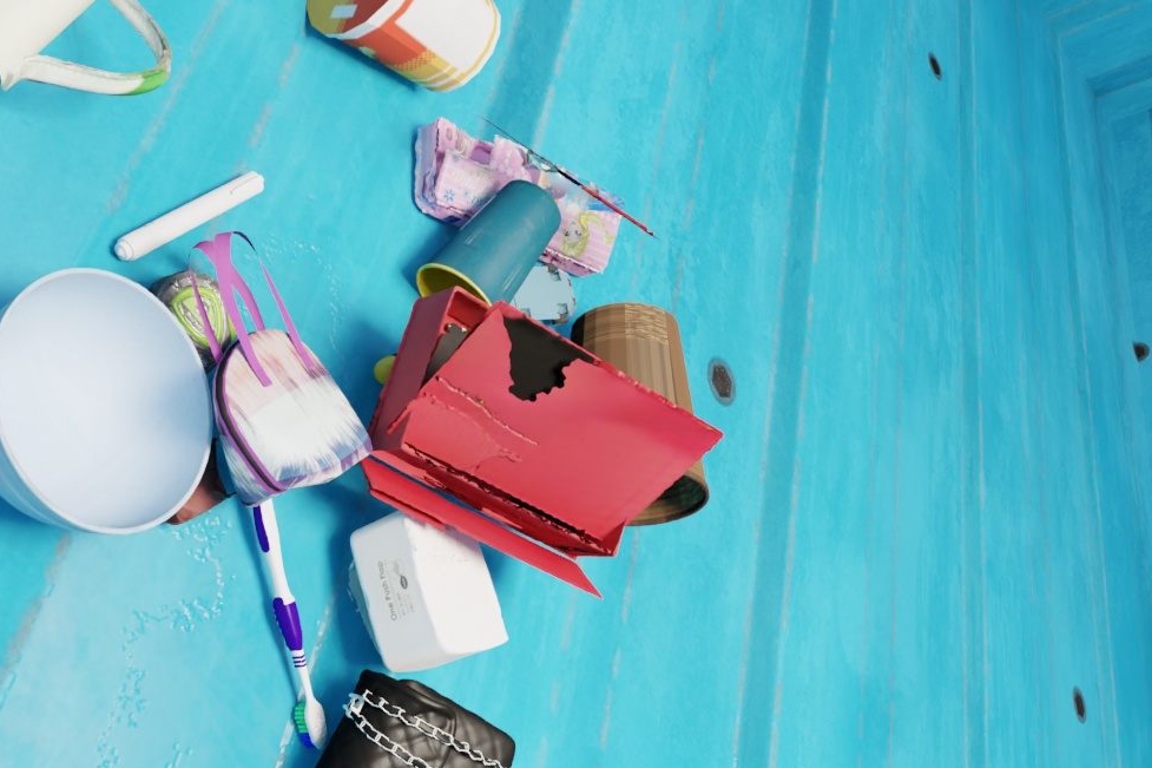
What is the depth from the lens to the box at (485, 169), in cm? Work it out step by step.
Edge pixels: (413, 153), (616, 238)
Actual size across the view ~ 20.0 cm
Size in the image = sqrt((616 - 413)**2 + (238 - 153)**2) = 220 px
Focal length ~ 1080 px
Depth = focal length * actual size / size in the image = 1080 * 20.0 / 220 = 98.2 cm
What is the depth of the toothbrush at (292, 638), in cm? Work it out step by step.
Edge pixels: (265, 500), (316, 748)
Actual size across the view ~ 16.8 cm
Size in the image = sqrt((316 - 265)**2 + (748 - 500)**2) = 253 px
Depth = focal length * actual size / size in the image = 1080 * 16.8 / 253 = 71.7 cm
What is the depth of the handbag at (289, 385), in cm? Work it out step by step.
Edge pixels: (197, 243), (340, 474)
Actual size across the view ~ 17.5 cm
Size in the image = sqrt((340 - 197)**2 + (474 - 243)**2) = 272 px
Depth = focal length * actual size / size in the image = 1080 * 17.5 / 272 = 69.5 cm
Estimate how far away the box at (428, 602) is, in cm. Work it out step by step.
Edge pixels: (396, 512), (447, 663)
Actual size across the view ~ 11.5 cm
Size in the image = sqrt((447 - 396)**2 + (663 - 512)**2) = 159 px
Depth = focal length * actual size / size in the image = 1080 * 11.5 / 159 = 78.1 cm
